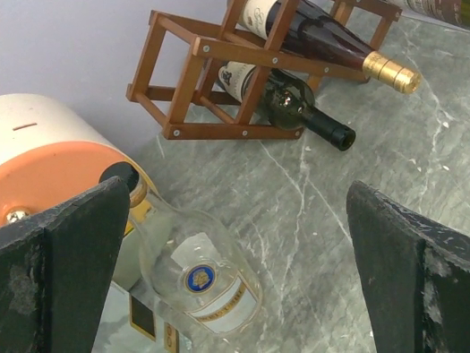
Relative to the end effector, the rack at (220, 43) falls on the left.
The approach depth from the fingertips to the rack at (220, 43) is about 0.273 metres.
